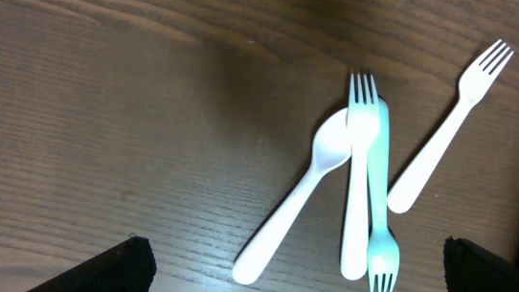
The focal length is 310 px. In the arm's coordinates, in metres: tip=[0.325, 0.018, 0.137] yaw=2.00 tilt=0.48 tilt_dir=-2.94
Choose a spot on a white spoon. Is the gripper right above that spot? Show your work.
White spoon: at (284, 211)
Spot straight below the gripper: (271, 190)
Error right in the image ~ 0.010 m
Error up in the image ~ -0.016 m
Image right, in the arm's axes = (cos(yaw), sin(yaw)) = (cos(2.00), sin(2.00)) = (-0.416, 0.909)
Image up, in the arm's axes = (-sin(yaw), cos(yaw)) = (-0.909, -0.416)
Move = error right * image right + error up * image up = 0.010 * (-0.416, 0.909) + (-0.016) * (-0.909, -0.416) = (0.010, 0.016) m
Target = tip + move = (0.325, 0.018) + (0.010, 0.016) = (0.335, 0.034) m
Length of the move = sqrt(0.010**2 + 0.016**2) = 0.019 m
Lined up (within 0.02 m)? 0.019 < 0.02, so yes
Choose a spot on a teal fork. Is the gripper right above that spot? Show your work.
Teal fork: at (379, 183)
Spot straight below the gripper: (271, 190)
Error right in the image ~ 0.085 m
Error up in the image ~ 0.005 m
Image right, in the arm's axes = (cos(yaw), sin(yaw)) = (cos(2.00), sin(2.00)) = (-0.416, 0.909)
Image up, in the arm's axes = (-sin(yaw), cos(yaw)) = (-0.909, -0.416)
Move = error right * image right + error up * image up = 0.085 * (-0.416, 0.909) + 0.005 * (-0.909, -0.416) = (-0.040, 0.075) m
Target = tip + move = (0.325, 0.018) + (-0.040, 0.075) = (0.285, 0.093) m
Length of the move = sqrt((-0.040)**2 + 0.075**2) = 0.085 m
Lined up (within 0.02 m)? 0.085 >= 0.02, so no
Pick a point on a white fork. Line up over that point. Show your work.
White fork: at (355, 202)
Spot straight below the gripper: (271, 190)
Error right in the image ~ 0.066 m
Error up in the image ~ -0.009 m
Image right, in the arm's axes = (cos(yaw), sin(yaw)) = (cos(2.00), sin(2.00)) = (-0.416, 0.909)
Image up, in the arm's axes = (-sin(yaw), cos(yaw)) = (-0.909, -0.416)
Move = error right * image right + error up * image up = 0.066 * (-0.416, 0.909) + (-0.009) * (-0.909, -0.416) = (-0.019, 0.064) m
Target = tip + move = (0.325, 0.018) + (-0.019, 0.064) = (0.306, 0.082) m
Length of the move = sqrt((-0.019)**2 + 0.064**2) = 0.067 m
Lined up before moving (within 0.02 m)? 0.067 >= 0.02, so no
